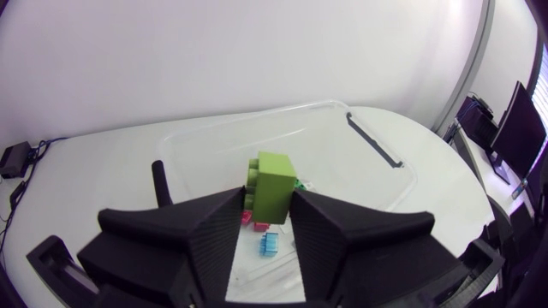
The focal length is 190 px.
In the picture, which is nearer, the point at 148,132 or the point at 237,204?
the point at 237,204

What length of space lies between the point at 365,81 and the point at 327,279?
71.6 cm

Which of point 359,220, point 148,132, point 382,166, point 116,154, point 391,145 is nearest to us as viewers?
point 359,220

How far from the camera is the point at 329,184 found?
39.4 centimetres

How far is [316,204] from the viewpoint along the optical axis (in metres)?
0.070

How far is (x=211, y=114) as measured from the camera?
524 mm

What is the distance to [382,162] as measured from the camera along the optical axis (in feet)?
0.813

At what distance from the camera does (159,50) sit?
0.357m

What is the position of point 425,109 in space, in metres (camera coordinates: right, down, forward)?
(1.053, -0.195, 0.947)

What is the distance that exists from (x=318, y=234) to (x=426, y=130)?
90.9cm

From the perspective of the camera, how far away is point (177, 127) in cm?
46.9

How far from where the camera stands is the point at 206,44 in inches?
15.27

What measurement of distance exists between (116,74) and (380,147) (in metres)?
0.560

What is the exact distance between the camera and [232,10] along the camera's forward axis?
1.155 ft

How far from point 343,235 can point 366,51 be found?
0.660m

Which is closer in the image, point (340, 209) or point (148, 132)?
point (340, 209)

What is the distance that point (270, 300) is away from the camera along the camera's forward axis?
21.6 centimetres

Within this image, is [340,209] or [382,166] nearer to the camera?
[340,209]

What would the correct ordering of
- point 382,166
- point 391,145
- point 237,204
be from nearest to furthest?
1. point 237,204
2. point 382,166
3. point 391,145

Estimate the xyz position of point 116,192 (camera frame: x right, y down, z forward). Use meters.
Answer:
(-0.309, 0.110, 0.301)

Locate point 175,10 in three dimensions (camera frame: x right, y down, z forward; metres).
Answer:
(-0.188, -0.270, 0.309)

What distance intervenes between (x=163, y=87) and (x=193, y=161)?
30.0 cm

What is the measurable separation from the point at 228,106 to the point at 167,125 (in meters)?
0.176
